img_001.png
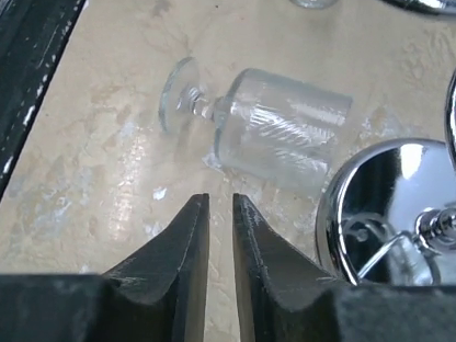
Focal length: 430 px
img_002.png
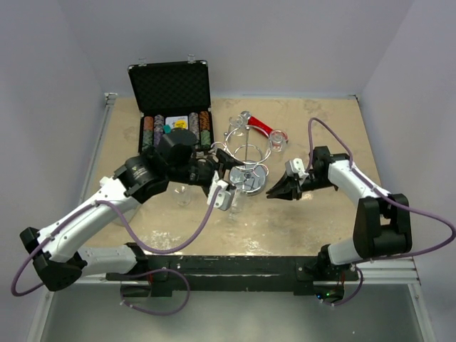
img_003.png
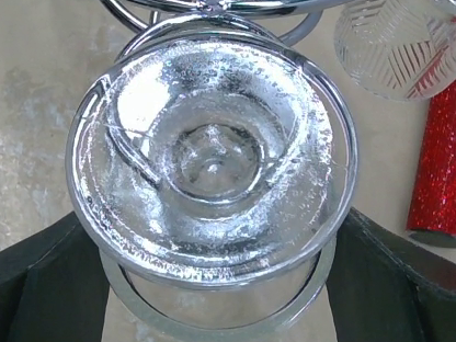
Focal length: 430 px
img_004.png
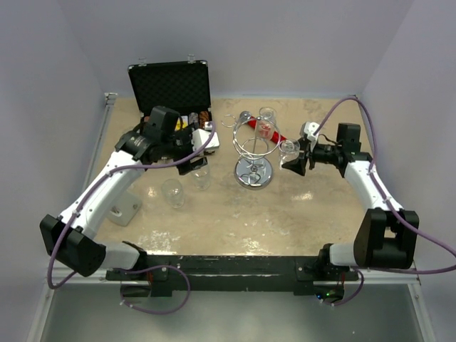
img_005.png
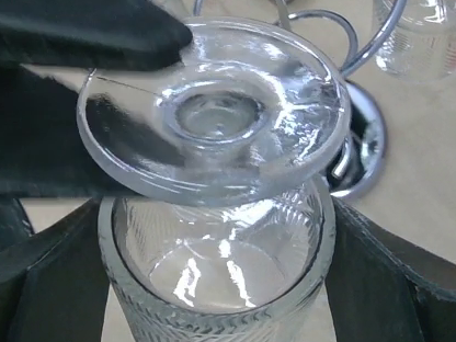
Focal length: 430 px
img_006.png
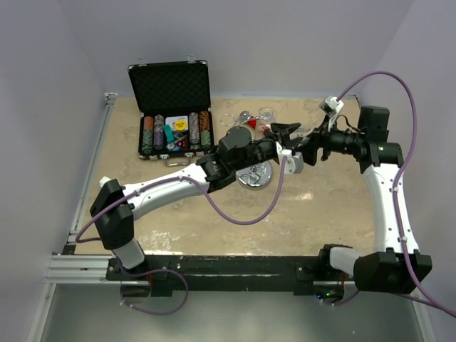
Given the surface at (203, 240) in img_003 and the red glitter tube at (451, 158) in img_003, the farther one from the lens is the red glitter tube at (451, 158) in img_003.
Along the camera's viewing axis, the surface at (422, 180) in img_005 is 41 cm out.
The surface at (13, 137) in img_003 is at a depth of 33 cm.
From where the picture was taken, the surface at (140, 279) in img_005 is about 11 cm away.
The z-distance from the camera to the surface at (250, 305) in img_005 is 11 cm.
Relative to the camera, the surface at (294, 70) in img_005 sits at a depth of 10 cm.
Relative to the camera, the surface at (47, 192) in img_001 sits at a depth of 30 cm.
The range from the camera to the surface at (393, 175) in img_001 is 29 cm.
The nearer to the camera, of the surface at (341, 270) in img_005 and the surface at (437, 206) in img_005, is the surface at (341, 270) in img_005.
